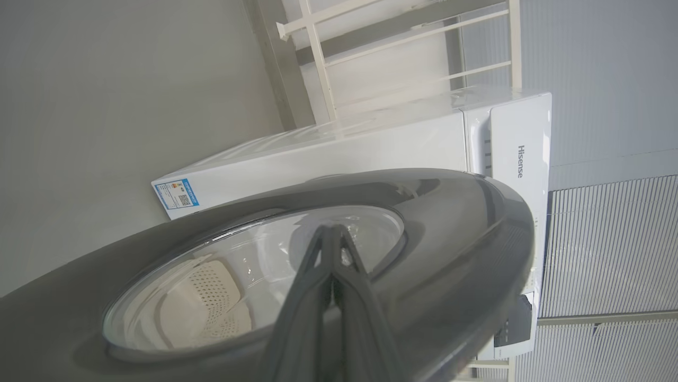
Depth of the surface at (162, 128) from the viewer, in centimetres? Answer in JSON.
=> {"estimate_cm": 61.7}
Depth of the surface at (535, 20) from the viewer, in centimetres? Answer in JSON.
=> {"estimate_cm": 88.3}
Depth of the surface at (68, 120) from the viewer, in centimetres? Answer in JSON.
=> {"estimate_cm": 44.7}
